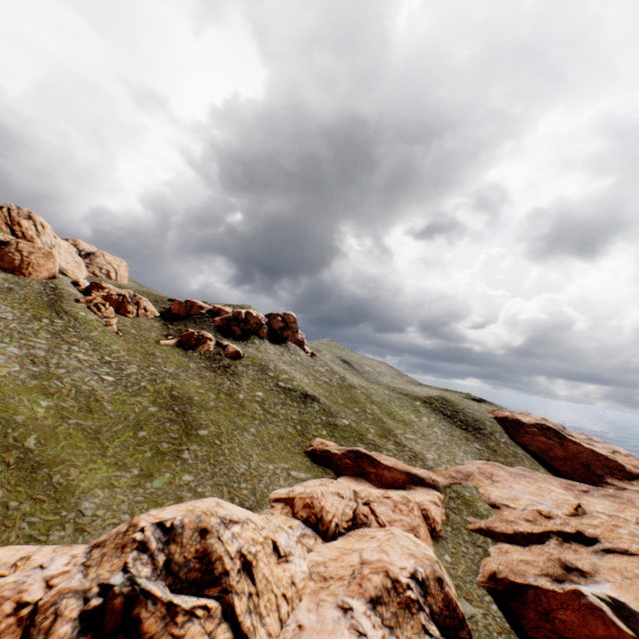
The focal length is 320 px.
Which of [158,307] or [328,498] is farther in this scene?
[158,307]

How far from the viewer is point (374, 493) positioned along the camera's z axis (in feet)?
112

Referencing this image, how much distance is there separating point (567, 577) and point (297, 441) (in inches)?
1170

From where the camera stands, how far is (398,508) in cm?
3350

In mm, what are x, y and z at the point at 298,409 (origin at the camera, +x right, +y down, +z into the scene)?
(-3410, 14353, 50750)

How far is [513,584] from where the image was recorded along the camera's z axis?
2877cm

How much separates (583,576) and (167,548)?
112ft

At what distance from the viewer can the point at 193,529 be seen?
1941cm

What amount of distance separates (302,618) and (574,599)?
21.8m

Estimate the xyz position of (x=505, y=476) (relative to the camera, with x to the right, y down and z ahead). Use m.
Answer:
(28.56, 24.12, 49.00)

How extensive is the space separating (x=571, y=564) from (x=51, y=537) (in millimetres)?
41843

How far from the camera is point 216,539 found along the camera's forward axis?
63.6 feet

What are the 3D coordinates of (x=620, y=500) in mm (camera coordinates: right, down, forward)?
(44872, 27012, 47625)

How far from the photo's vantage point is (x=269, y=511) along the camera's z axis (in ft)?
95.6

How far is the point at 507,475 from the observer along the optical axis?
49.4 meters

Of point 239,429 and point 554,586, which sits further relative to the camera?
point 239,429

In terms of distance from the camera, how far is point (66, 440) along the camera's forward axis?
2906cm

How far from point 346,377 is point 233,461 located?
4088cm

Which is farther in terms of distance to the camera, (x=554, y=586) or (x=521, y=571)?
(x=521, y=571)

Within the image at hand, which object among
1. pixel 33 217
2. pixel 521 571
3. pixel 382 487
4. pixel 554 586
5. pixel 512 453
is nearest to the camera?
pixel 554 586

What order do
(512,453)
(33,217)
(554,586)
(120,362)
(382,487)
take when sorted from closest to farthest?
(554,586) < (382,487) < (120,362) < (512,453) < (33,217)

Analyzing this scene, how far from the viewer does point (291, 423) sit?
46.8m

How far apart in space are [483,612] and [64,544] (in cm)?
3312
